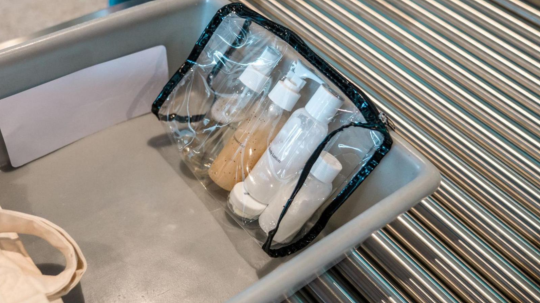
3.6 cm of clearance, enough for the white pump cap at (260, 70)? -> yes
How much jaw opening does the white plastic bottle at (287, 153) require? [centimetres] Reply in plain English. -> A grasp on the white plastic bottle at (287, 153) requires a jaw opening of about 3.4 cm.
Not the length, the width: how wide is the amber liquid bottle at (256, 133)? [centimetres] Reply in plain English. -> The true width of the amber liquid bottle at (256, 133) is 3.2 cm.
Does a 30 cm opening suffice to grasp the clear plastic toiletry bag at (271, 128) across its width? -> yes
Before I go further, how long is the white pump cap at (260, 70)? [centimetres] Reply in plain English. -> The object referred to as the white pump cap at (260, 70) is roughly 4.4 cm long.
Give me a length estimate for the white plastic bottle at (287, 153). [centimetres] Reply in plain English. -> The longest side of the white plastic bottle at (287, 153) is approximately 13.7 cm.
